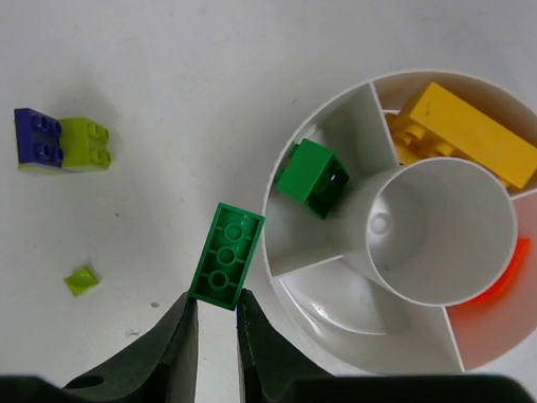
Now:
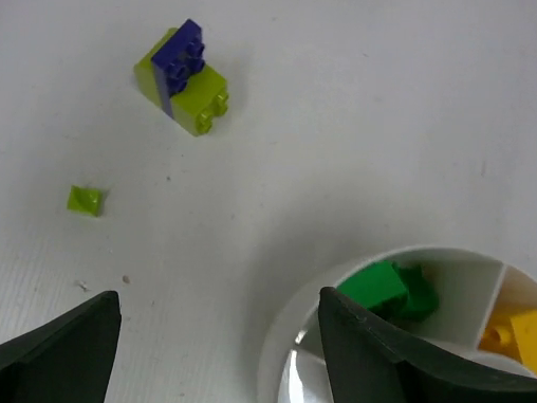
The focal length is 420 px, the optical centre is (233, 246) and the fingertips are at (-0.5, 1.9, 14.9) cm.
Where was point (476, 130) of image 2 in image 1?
out of view
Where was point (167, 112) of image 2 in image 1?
[72, 172]
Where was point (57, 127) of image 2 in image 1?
[17, 250]
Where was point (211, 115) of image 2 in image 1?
[100, 147]
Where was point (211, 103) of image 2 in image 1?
[90, 140]
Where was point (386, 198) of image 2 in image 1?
[276, 80]
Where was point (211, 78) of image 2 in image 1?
[74, 126]
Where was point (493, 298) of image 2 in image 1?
[382, 115]
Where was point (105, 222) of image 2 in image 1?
[106, 281]
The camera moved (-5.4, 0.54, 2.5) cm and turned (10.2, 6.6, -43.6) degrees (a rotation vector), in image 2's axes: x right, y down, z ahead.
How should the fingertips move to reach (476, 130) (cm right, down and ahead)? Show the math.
Match in image 1: out of view, so can't triangulate
Depth by eye ≈ 29.0 cm
Right of the camera ≈ 17.0 cm
Down from the camera ≈ -8.1 cm
Offset = (right, down, depth) − fingertips = (17.0, -8.1, 29.0) − (-0.5, 1.9, 14.9) = (17.5, -10.0, 14.1) cm
Between the fingers? no
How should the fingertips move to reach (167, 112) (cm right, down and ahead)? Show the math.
Match in image 1: (72, 172)
Lens distortion: small
Without the rotation = (72, 172) rotated by (-10.2, -6.6, 43.6) degrees = (97, 131)
Parallax in x = 97 − 167 = -70 px
Pixels from centre = 97 − 233 = -136 px
Depth = (focal length × move right − pixels from centre × move ahead) / parallax = (420 × (-5.4) − (-136) × 2.5) / (-70) = (-2268 − (-340)) / (-70) = -1928 / (-70) = 27.5 cm
Right of the camera = (x − centre x) × depth / focal length = (167 − 233) × 27.5 / 420 = -4.3 cm
Down from the camera = (y − centre y) × depth / focal length = (112 − 246) × 27.5 / 420 = -8.8 cm
Offset = (right, down, depth) − fingertips = (-4.3, -8.8, 27.5) − (-0.5, 1.9, 14.9) = (-3.8, -10.7, 12.6) cm
Between the fingers? no
